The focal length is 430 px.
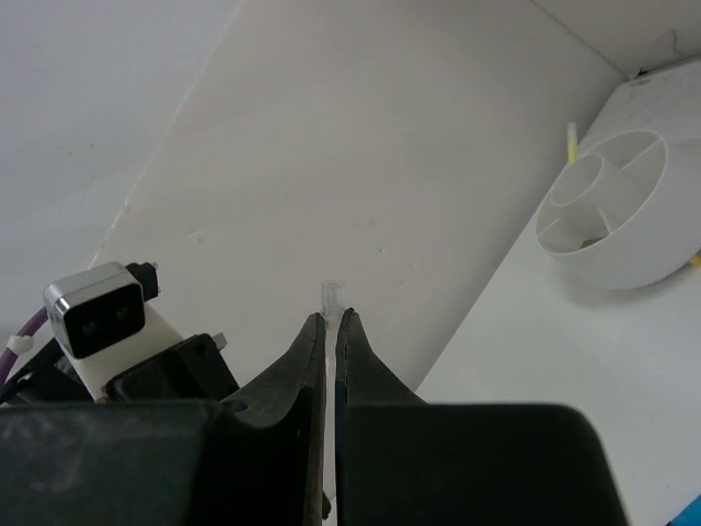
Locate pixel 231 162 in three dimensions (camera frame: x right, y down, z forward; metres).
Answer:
(-0.187, -0.159, 0.666)

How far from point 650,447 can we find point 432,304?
16.08 inches

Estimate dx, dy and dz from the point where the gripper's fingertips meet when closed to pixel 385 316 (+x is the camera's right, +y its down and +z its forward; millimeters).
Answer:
(59, 65, 579)

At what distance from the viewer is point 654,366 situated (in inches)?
14.97

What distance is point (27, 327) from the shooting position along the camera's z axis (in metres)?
0.239

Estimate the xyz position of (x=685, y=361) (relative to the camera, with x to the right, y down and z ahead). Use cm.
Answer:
(28.0, 8.0, 36.0)

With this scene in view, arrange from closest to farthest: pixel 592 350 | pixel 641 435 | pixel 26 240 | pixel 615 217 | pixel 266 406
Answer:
1. pixel 266 406
2. pixel 641 435
3. pixel 615 217
4. pixel 592 350
5. pixel 26 240

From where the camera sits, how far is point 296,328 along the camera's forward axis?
2.345ft

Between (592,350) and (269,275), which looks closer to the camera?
(592,350)

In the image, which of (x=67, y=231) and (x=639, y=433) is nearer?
(x=639, y=433)

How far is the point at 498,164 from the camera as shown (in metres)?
0.710

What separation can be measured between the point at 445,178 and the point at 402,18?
254 millimetres

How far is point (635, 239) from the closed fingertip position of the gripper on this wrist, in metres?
0.342

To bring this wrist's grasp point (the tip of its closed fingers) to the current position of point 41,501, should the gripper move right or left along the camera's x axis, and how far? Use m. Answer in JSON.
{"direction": "left", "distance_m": 0.016}

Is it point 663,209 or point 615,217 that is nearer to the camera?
point 663,209

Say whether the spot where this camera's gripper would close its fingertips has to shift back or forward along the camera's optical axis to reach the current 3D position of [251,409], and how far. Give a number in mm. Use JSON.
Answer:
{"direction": "back", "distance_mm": 80}

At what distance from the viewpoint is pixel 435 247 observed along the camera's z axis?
0.720 metres

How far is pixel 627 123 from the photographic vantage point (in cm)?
60.4

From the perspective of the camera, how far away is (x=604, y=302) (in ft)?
1.538

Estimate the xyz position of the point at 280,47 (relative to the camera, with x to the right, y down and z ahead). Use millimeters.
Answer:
(-108, -329, 649)

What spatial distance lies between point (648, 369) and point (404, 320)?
391 mm

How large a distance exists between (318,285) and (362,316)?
3.54 inches

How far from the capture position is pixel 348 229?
27.59 inches

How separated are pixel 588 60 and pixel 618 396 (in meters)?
0.566

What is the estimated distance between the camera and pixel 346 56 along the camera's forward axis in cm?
66.1

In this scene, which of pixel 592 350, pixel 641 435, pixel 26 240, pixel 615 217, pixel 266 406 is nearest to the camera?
pixel 266 406

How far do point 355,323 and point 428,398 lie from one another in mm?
590
